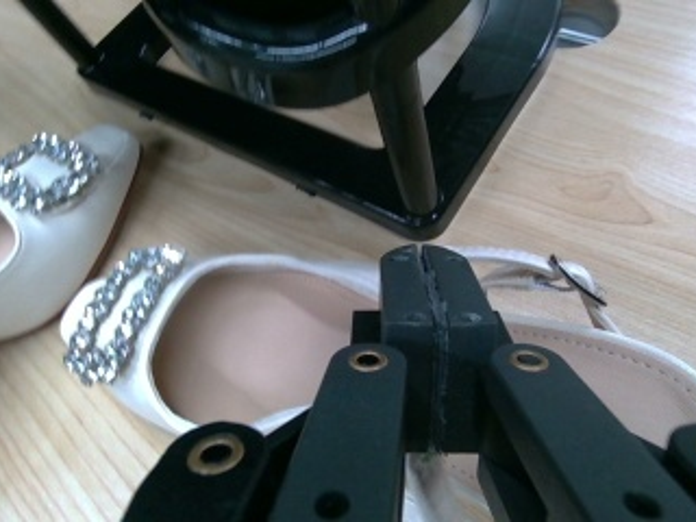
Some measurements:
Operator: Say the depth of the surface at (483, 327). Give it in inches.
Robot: 3.1
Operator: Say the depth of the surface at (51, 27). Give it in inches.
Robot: 11.1
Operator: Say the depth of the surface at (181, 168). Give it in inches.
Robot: 10.5
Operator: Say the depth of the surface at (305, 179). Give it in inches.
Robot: 9.0
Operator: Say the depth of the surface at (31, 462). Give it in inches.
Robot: 8.4
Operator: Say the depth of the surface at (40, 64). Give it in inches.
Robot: 13.8
